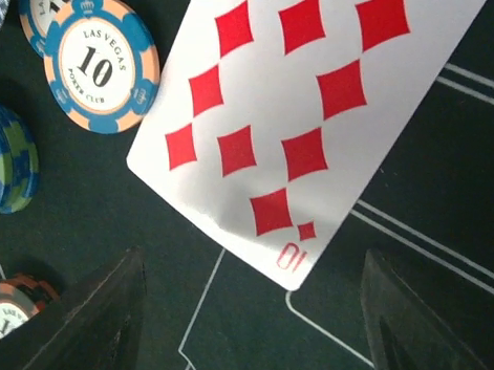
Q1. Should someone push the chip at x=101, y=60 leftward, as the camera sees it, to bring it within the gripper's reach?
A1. no

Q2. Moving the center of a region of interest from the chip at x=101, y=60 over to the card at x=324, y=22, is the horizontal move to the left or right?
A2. right

